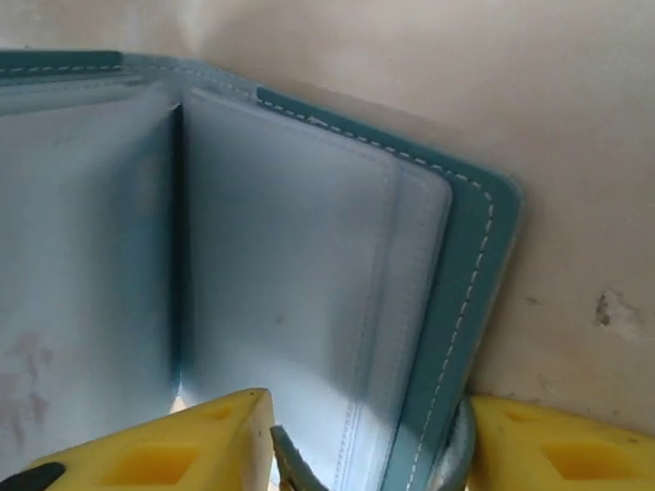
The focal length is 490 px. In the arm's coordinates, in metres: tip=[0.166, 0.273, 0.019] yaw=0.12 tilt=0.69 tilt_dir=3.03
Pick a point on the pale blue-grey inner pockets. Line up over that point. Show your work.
Pale blue-grey inner pockets: at (294, 297)
Spot straight below the gripper: (371, 411)
Gap right in the image ≈ -0.022 m
Gap up in the image ≈ 0.017 m
Image right, in the arm's axes = (cos(yaw), sin(yaw)) = (cos(0.12), sin(0.12)) = (0.993, 0.120)
Image up, in the arm's axes = (-sin(yaw), cos(yaw)) = (-0.120, 0.993)
Move = gap right × image right + gap up × image up = -0.022 × (0.993, 0.120) + 0.017 × (-0.120, 0.993) = (-0.024, 0.014) m
Target = tip + move = (0.166, 0.273) + (-0.024, 0.014) = (0.142, 0.287) m
Length of the move = √((-0.024)² + 0.014²) = 0.028 m
Lined up to begin with (within 0.02 m)? 0.028 ≥ 0.02, so no
